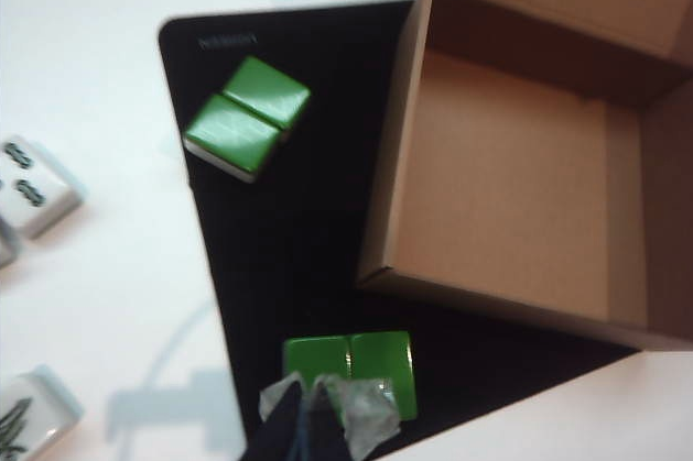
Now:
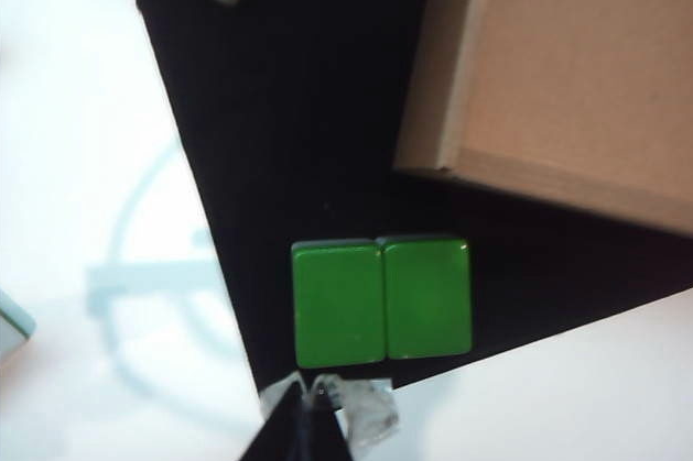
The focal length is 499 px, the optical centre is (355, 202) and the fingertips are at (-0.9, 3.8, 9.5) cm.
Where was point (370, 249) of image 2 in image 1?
[341, 338]
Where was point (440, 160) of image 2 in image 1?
[383, 261]
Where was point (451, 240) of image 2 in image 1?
[398, 330]
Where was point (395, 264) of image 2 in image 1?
[359, 349]
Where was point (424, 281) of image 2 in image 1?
[380, 361]
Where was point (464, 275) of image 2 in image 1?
[408, 358]
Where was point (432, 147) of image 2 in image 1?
[378, 257]
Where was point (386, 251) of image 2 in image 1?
[352, 340]
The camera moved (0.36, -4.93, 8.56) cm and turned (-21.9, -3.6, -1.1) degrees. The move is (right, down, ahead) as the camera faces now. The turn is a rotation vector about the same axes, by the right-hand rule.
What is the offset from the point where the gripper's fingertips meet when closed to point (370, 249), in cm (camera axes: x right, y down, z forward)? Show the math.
Same point in image 1: (341, 338)
Lens distortion: small
With the camera's turn undone = (341, 338) rotated by (21.9, 3.6, 1.1) degrees = (372, 144)
Shift in y = 144 − 249 = -105 px
Pixels from centre = 144 − 202 = -58 px
Depth = (focal length × move down − pixels from centre × move ahead) / shift = (499 × (-4.93) − (-58) × 8.56) / (-105) = (-2460.07 − (-496.48)) / (-105) = -1963.59 / (-105) = 18.7 cm
Right of the camera = (x − centre x) × depth / focal length = (370 − 355) × 18.7 / 499 = 0.6 cm
Down from the camera = (y − centre y) × depth / focal length = (249 − 202) × 18.7 / 499 = 1.8 cm
Offset = (right, down, depth) − fingertips = (0.6, 1.8, 18.7) − (-0.9, 3.8, 9.5) = (1.5, -2.0, 9.2) cm
Between the fingers? no
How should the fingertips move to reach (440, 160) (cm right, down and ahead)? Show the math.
Same point in image 1: (383, 261)
Lens distortion: small
With the camera's turn undone = (383, 261) rotated by (21.9, 3.6, 1.1) degrees = (417, 67)
Shift in y = 67 − 160 = -93 px
Pixels from centre = 67 − 202 = -135 px
Depth = (focal length × move down − pixels from centre × move ahead) / shift = (499 × (-4.93) − (-135) × 8.56) / (-93) = (-2460.07 − (-1155.6)) / (-93) = -1304.47 / (-93) = 14.0 cm
Right of the camera = (x − centre x) × depth / focal length = (440 − 355) × 14.0 / 499 = 2.4 cm
Down from the camera = (y − centre y) × depth / focal length = (160 − 202) × 14.0 / 499 = -1.2 cm
Offset = (right, down, depth) − fingertips = (2.4, -1.2, 14.0) − (-0.9, 3.8, 9.5) = (3.3, -5.0, 4.5) cm
Between the fingers? no
